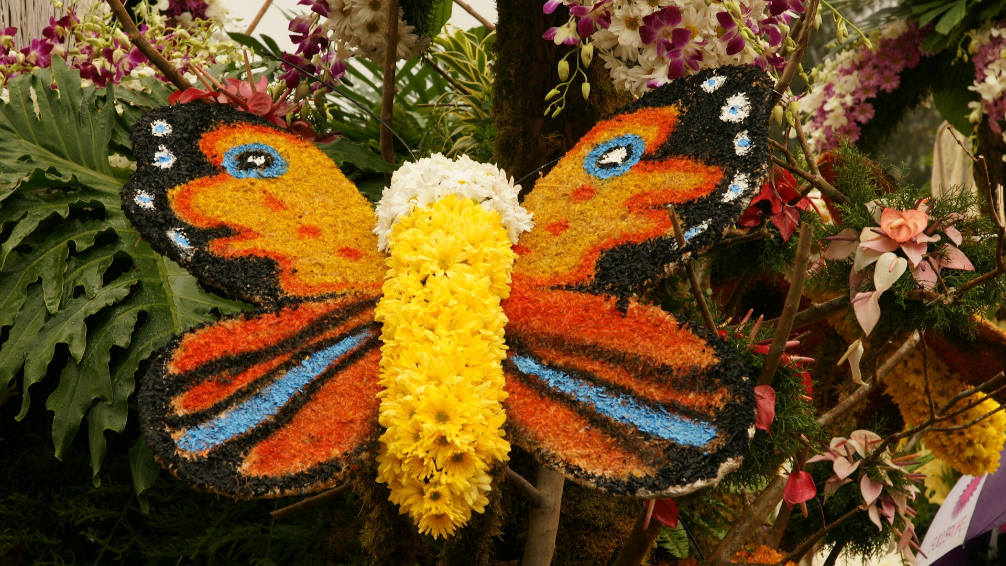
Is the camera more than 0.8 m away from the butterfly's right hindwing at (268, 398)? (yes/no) Yes.
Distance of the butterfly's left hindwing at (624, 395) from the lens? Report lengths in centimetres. Around 150.1 cm.
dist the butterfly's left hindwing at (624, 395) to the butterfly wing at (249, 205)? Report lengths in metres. Somewhere around 0.666 m.
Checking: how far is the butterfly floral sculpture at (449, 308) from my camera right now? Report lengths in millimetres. It's roughly 1566 mm from the lens.
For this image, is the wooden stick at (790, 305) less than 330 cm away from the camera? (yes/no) Yes.
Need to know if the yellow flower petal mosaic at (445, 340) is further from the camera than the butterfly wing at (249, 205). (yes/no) No.
